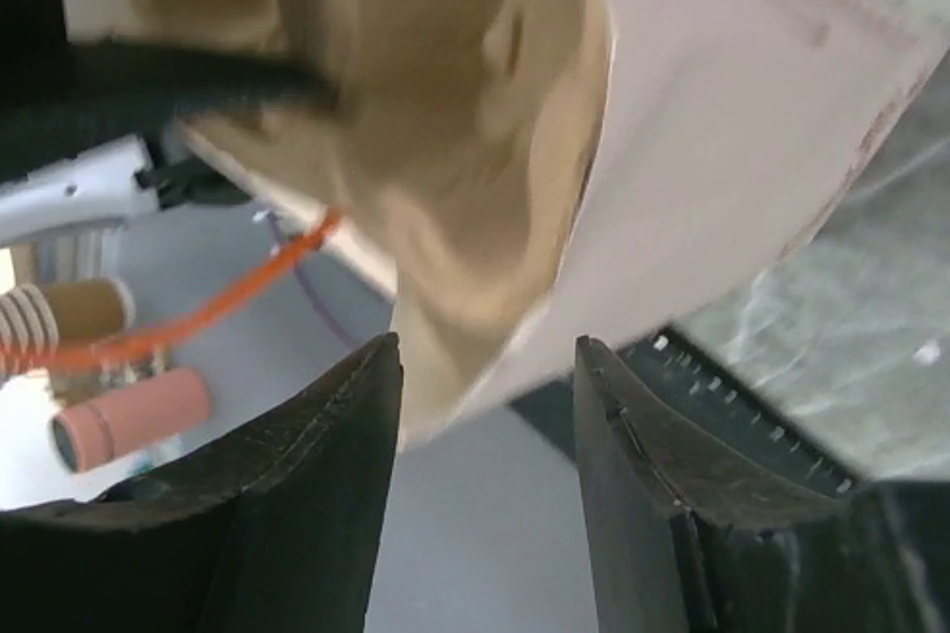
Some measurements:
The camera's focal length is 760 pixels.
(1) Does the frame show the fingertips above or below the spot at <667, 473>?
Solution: above
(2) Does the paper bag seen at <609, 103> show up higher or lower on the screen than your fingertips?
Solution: higher
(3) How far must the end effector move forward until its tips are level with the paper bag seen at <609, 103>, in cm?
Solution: 2.4
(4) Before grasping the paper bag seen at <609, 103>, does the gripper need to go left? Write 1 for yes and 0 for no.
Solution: 0
